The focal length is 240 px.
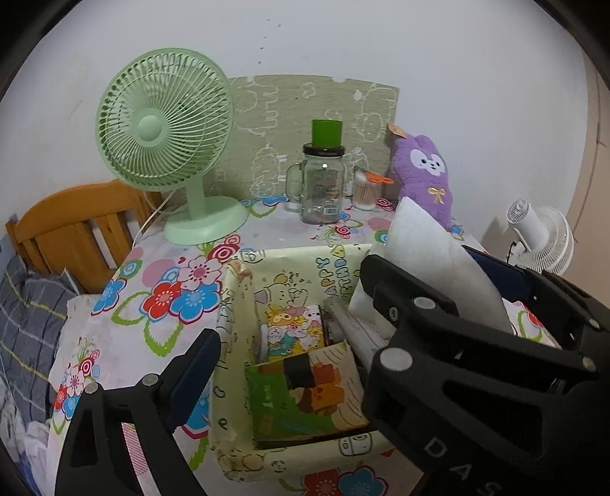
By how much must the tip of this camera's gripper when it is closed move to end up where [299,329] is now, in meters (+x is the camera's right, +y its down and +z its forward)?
(-0.007, 0.019, 0.065)

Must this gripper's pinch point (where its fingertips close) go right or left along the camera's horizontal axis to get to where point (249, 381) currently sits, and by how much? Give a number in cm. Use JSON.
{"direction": "left", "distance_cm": 3.8}

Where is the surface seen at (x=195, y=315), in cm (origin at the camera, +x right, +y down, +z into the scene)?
(-13.4, 5.8, 25.4)

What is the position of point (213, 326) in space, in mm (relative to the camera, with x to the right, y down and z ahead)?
(-105, 67, 243)

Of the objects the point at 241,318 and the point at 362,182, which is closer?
the point at 241,318

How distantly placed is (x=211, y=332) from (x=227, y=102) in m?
0.28

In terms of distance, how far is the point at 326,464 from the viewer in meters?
0.07

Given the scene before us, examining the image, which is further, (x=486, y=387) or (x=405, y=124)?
(x=405, y=124)

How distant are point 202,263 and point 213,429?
0.939 feet

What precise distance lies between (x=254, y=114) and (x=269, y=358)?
45.9 centimetres

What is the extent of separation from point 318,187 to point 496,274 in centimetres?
32.6

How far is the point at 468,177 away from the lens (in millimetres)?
524

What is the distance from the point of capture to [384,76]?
0.36 metres

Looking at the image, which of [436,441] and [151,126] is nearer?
[436,441]

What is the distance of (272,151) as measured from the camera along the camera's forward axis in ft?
1.52

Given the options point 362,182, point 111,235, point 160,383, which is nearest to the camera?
point 160,383

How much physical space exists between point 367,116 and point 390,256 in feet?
1.52

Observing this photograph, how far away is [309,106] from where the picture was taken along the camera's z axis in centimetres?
40.7

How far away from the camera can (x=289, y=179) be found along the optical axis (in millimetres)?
492

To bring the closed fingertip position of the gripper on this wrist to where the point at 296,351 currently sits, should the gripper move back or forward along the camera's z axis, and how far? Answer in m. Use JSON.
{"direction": "forward", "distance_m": 0.045}

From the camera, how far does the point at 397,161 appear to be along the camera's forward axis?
0.43 metres

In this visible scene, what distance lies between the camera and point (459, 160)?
0.49m

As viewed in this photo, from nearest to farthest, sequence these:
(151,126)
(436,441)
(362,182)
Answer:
1. (436,441)
2. (151,126)
3. (362,182)

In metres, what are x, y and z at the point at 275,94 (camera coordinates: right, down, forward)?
(-0.066, -0.352, 0.383)

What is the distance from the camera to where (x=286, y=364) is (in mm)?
138

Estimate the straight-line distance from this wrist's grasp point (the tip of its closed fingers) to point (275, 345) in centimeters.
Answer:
6.7

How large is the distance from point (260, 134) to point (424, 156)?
1.146ft
